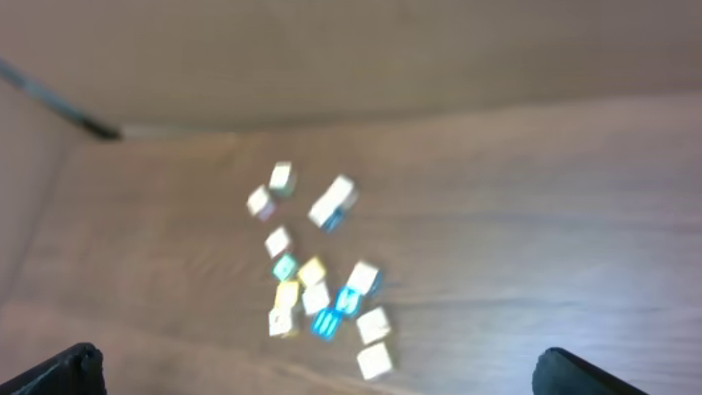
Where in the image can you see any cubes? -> (x=312, y=273)
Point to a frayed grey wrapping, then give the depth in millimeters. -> This image doesn't seem to have a frayed grey wrapping in it.
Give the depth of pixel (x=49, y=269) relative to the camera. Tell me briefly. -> The camera is 832 millimeters from pixel (x=49, y=269).
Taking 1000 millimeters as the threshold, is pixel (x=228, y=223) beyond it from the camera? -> no
